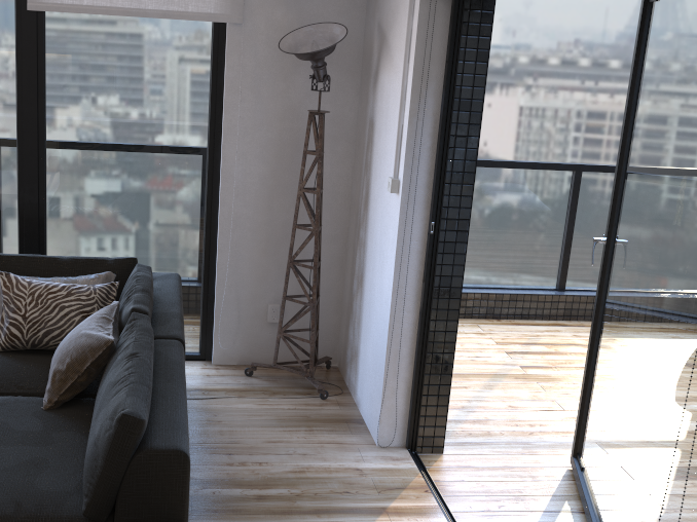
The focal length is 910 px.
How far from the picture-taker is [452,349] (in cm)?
404

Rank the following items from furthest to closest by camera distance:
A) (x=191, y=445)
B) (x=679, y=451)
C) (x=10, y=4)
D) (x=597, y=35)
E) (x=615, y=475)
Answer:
(x=597, y=35) > (x=10, y=4) > (x=191, y=445) > (x=615, y=475) > (x=679, y=451)

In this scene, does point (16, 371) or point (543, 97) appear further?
point (543, 97)

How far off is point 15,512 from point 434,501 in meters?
1.69

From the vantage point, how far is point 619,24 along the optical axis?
39.3 metres

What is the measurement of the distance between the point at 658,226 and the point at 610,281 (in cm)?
71

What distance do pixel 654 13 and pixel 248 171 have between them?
207 centimetres

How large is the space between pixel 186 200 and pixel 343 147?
2.84 feet

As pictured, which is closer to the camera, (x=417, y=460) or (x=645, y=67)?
(x=645, y=67)

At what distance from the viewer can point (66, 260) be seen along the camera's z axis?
4153 millimetres

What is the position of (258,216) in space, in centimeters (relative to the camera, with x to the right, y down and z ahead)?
(-47, -23, 473)

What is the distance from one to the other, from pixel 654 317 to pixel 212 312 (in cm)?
251

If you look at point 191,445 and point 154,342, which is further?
point 191,445

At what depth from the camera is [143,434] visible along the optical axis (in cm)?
263

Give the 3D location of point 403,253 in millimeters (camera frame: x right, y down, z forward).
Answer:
(231, -32, 3884)

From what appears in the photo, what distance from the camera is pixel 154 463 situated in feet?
8.56

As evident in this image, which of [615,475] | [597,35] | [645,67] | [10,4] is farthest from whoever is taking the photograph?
[597,35]

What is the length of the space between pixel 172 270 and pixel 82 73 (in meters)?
1.11

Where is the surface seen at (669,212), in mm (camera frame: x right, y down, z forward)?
(1022, -156, 2995)

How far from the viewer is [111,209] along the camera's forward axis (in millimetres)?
4657

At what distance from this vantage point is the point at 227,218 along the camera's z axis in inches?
185

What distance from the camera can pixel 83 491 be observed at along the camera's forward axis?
2.67 meters

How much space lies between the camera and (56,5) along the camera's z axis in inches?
168
